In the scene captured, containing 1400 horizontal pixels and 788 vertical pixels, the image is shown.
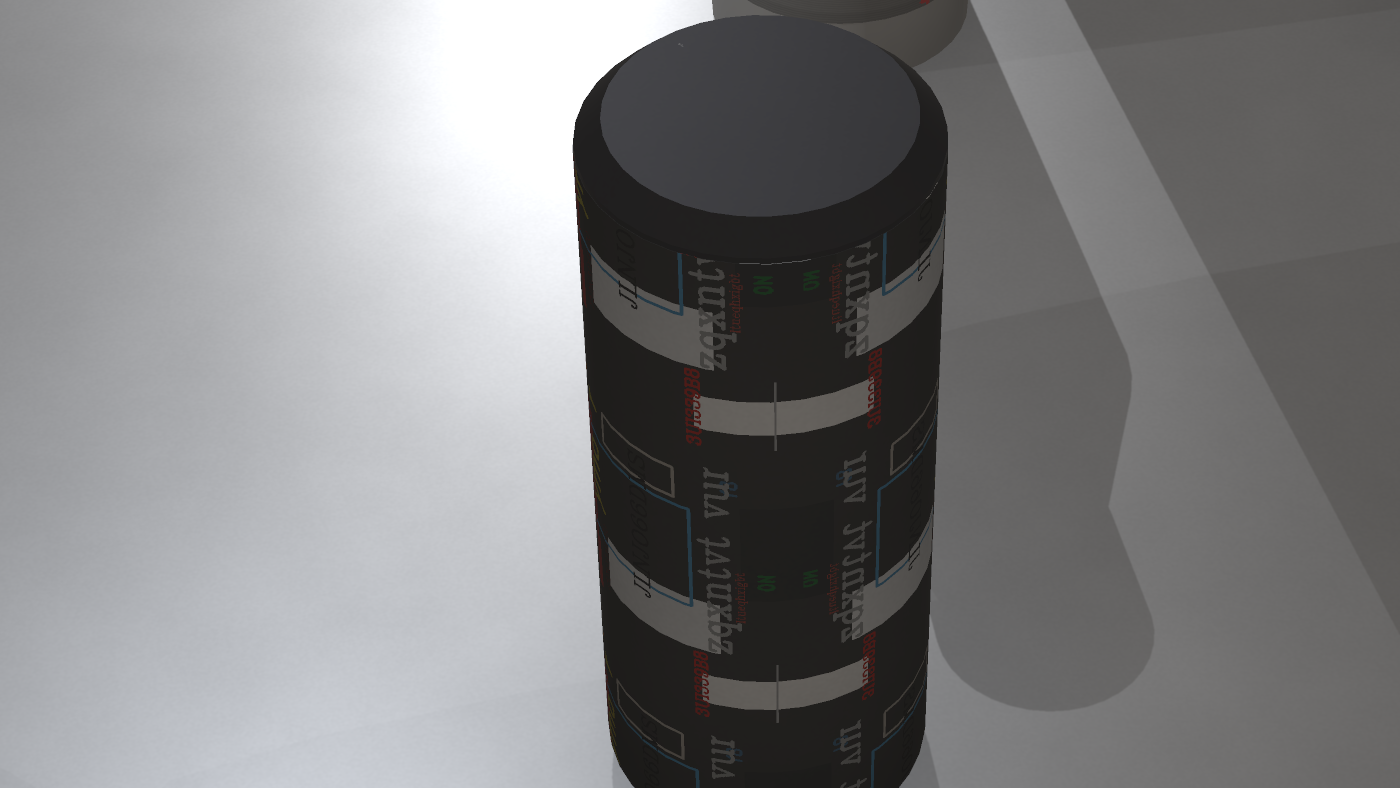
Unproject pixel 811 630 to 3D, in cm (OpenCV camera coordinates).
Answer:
(1.7, 3.6, 49.7)

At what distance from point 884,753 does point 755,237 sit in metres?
0.117

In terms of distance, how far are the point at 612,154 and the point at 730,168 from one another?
1.7 centimetres

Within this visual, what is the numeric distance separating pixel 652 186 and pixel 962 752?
0.143m

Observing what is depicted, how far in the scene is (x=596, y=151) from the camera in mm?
457

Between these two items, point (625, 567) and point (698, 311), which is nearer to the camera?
point (698, 311)

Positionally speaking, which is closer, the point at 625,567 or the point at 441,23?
the point at 625,567

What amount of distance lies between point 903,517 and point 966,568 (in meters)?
0.089

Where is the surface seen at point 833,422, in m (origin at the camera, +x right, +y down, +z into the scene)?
(0.019, 0.004, 0.468)

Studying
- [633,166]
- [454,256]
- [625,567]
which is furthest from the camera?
[454,256]

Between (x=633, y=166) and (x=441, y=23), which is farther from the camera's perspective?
(x=441, y=23)

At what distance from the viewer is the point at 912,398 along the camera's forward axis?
0.478 m

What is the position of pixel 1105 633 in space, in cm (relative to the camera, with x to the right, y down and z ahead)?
(7.0, 4.1, 56.8)

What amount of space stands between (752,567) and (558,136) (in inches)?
7.96

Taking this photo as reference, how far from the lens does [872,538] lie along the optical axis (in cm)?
49.0

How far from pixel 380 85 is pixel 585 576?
0.486 feet

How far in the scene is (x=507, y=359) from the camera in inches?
24.47

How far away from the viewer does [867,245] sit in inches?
17.64

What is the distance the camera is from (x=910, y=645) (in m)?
0.517

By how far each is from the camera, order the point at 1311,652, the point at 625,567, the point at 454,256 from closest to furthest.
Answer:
1. the point at 625,567
2. the point at 1311,652
3. the point at 454,256

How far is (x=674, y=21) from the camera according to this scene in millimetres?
696

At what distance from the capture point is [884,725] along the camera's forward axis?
1.716ft

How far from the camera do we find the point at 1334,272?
0.634m
